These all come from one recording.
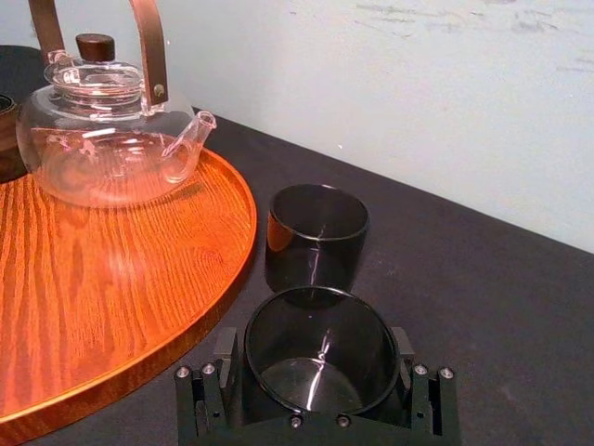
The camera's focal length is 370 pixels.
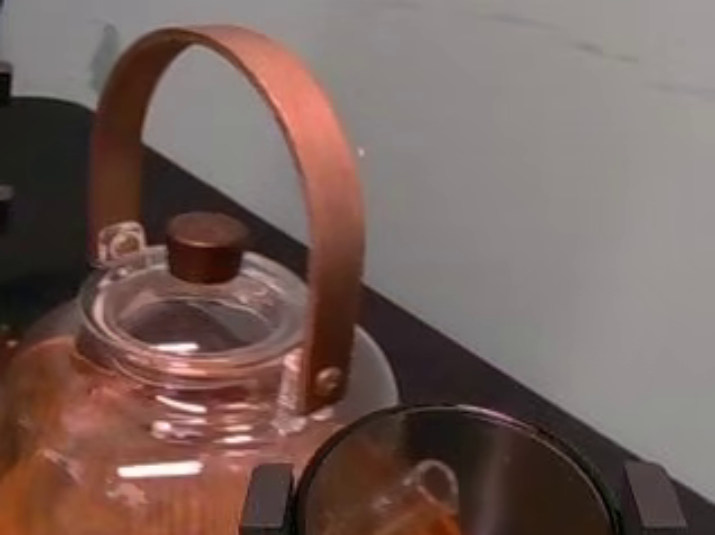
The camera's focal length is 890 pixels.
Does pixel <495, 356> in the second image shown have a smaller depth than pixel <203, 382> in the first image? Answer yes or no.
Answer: No.
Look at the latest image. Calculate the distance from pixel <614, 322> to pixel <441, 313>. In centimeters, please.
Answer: 12
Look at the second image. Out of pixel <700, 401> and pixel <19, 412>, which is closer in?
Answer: pixel <19, 412>
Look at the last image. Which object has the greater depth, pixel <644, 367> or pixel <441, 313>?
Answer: pixel <441, 313>
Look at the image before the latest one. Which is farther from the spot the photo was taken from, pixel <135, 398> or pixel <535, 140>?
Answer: pixel <535, 140>
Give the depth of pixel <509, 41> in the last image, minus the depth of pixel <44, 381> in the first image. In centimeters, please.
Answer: 27
